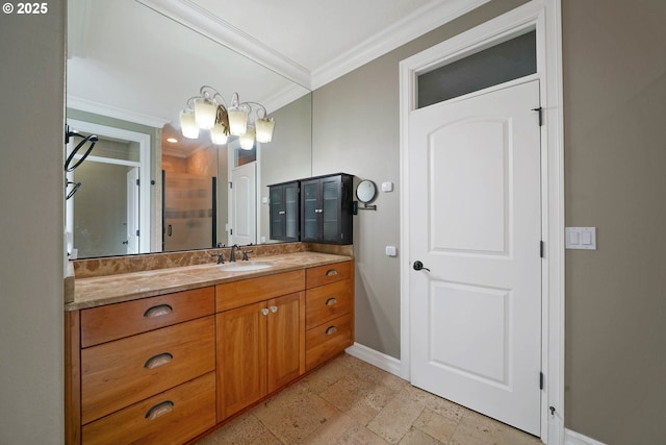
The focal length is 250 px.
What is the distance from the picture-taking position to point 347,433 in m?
1.48

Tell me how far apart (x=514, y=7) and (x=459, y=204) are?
4.02 feet

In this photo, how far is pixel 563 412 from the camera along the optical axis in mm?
1352

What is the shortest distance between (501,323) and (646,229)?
84cm

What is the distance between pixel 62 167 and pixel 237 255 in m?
1.49

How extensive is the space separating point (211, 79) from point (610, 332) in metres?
3.02

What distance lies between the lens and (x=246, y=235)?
2324mm

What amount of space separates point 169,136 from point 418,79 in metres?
2.01

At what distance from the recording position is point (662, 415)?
1143 millimetres

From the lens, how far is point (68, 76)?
1.42 meters

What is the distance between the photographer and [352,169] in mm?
2354

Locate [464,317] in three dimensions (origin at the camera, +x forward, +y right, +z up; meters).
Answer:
(1.70, 0.90, -0.65)

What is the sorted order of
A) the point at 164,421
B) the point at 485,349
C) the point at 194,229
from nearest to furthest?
the point at 164,421
the point at 485,349
the point at 194,229

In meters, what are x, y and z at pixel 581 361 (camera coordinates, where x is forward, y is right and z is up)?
(1.32, 1.32, -0.73)

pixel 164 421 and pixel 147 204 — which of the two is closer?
pixel 164 421

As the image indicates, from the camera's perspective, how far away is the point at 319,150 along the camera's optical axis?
105 inches

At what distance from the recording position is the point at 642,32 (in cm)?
119

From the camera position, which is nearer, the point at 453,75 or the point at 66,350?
the point at 66,350

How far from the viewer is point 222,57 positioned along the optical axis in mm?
2041

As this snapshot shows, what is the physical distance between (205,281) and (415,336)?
156cm

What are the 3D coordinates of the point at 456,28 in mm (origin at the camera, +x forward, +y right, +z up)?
(1746, 867, 1360)

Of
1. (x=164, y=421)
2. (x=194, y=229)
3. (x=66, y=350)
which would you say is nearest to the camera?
(x=66, y=350)

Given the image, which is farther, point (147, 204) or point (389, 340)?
point (389, 340)
